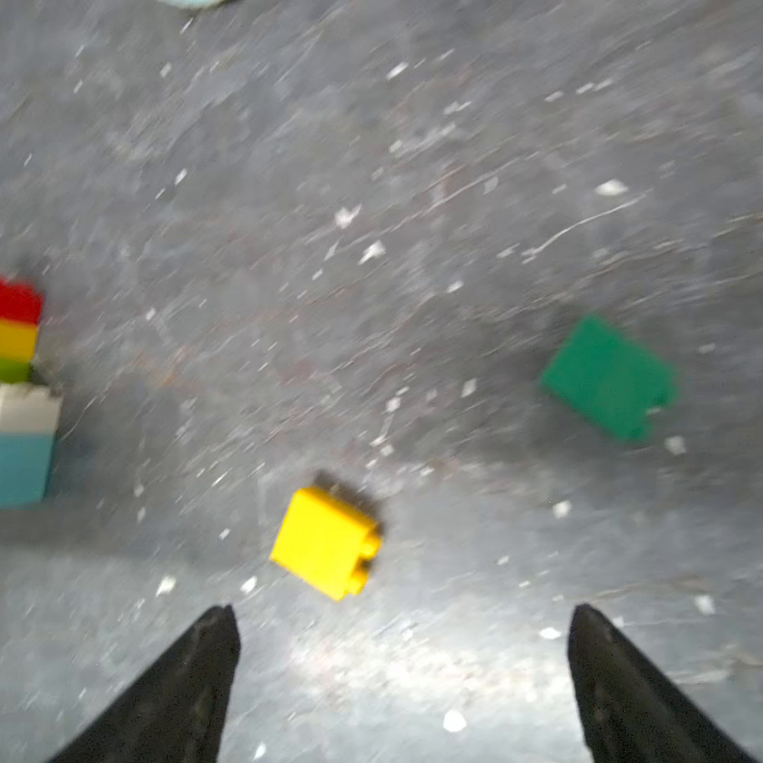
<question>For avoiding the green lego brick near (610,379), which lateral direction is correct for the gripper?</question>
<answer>left</answer>
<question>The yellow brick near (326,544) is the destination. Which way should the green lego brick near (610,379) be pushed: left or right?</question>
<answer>left</answer>
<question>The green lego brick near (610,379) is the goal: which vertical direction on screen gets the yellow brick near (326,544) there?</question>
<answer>up</answer>
